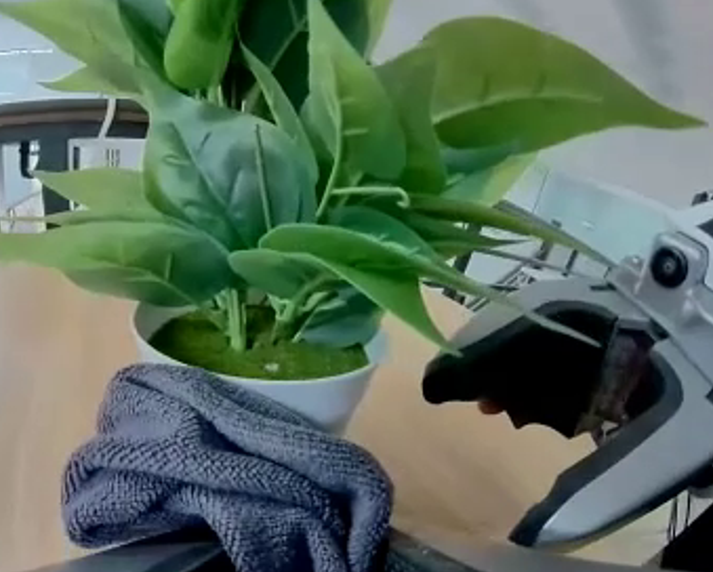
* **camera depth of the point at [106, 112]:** 508 mm
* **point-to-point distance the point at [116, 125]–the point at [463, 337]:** 745 mm
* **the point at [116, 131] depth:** 540 mm
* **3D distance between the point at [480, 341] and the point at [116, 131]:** 756 mm
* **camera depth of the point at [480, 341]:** 138 mm
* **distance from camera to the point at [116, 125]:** 531 mm
